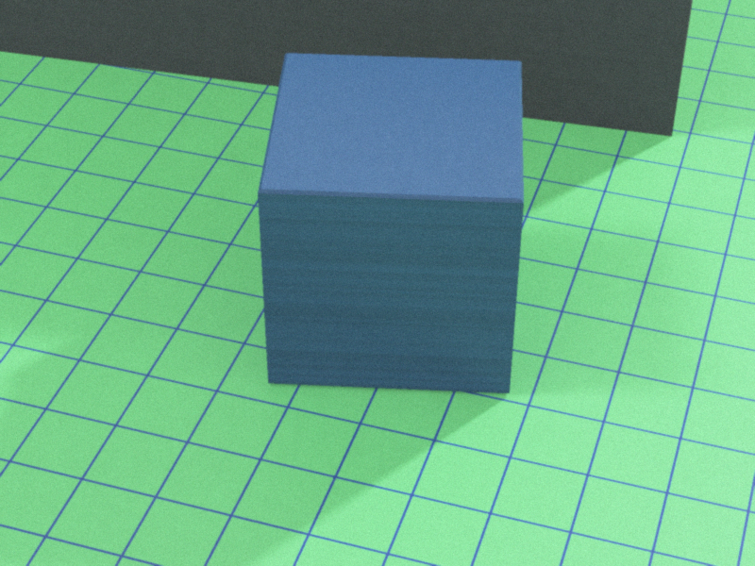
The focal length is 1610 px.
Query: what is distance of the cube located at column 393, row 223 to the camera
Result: In this image, the depth of the cube located at column 393, row 223 is roughly 38.5 centimetres.
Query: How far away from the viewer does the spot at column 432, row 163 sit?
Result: The camera sees the spot at column 432, row 163 at a depth of 39.0 centimetres.
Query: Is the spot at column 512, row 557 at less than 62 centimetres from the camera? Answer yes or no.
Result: yes
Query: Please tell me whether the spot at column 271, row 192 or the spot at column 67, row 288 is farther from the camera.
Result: Comparing how far the spot at column 271, row 192 and the spot at column 67, row 288 are from the camera, the farther is the spot at column 67, row 288.
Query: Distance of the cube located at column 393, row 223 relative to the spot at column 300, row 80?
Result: Measured in 3D, the distance from the spot at column 300, row 80 to the cube located at column 393, row 223 is 5.6 centimetres.
